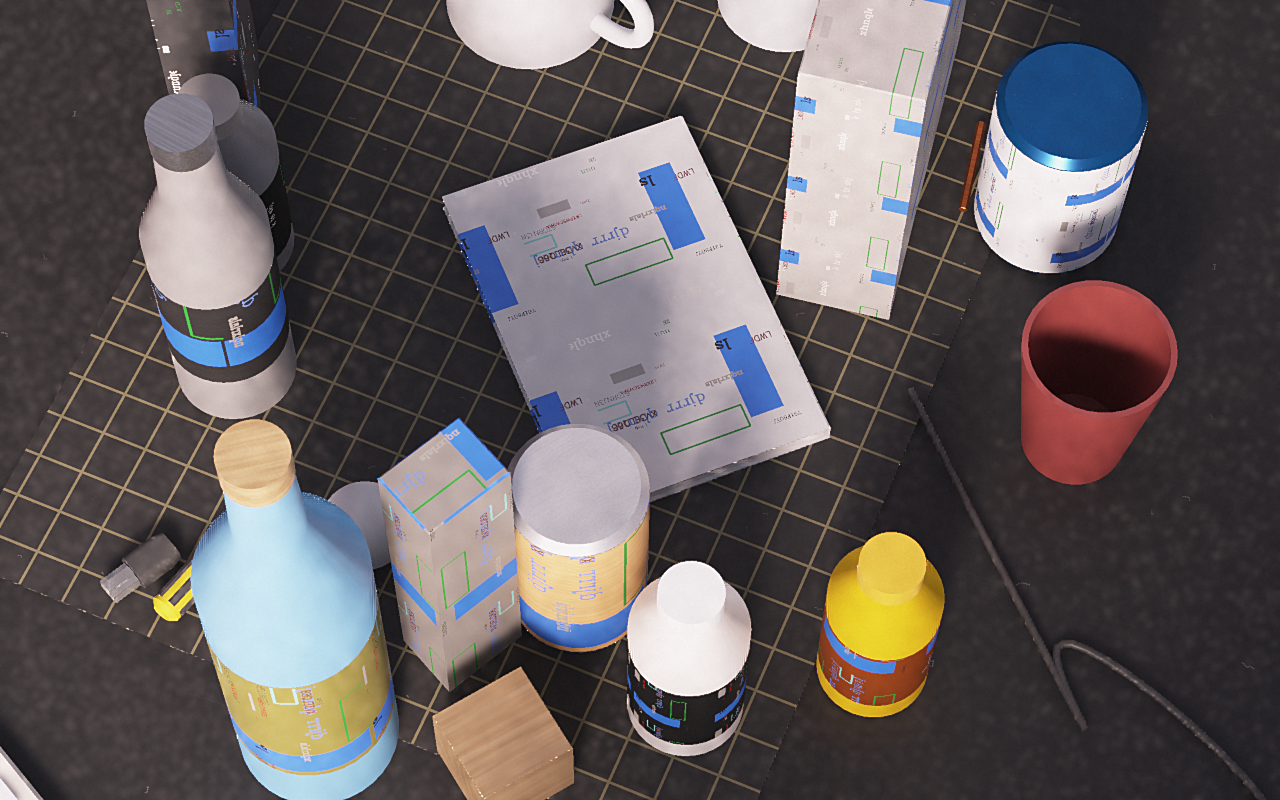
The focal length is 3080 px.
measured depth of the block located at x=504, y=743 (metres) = 1.41
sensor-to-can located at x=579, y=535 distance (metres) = 1.37
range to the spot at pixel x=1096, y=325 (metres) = 1.49
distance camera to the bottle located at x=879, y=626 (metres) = 1.38
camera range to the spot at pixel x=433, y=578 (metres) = 1.35
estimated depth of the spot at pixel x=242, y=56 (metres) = 1.51
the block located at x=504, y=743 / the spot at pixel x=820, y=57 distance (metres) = 0.34
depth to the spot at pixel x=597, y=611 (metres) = 1.43
